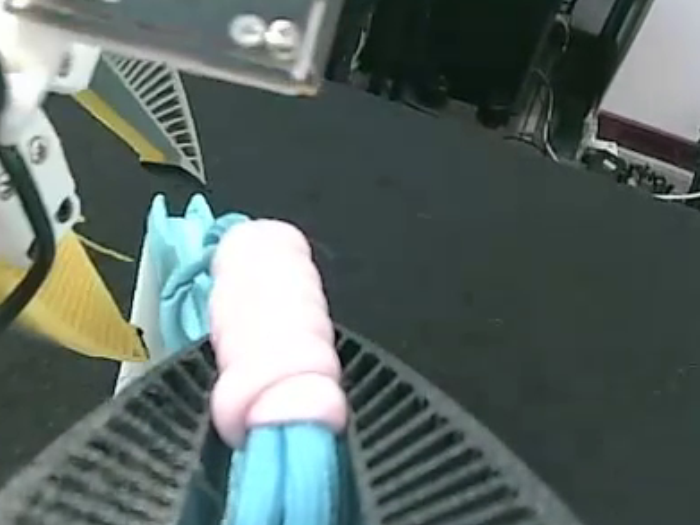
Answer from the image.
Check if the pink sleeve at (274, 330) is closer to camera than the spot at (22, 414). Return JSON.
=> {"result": true}
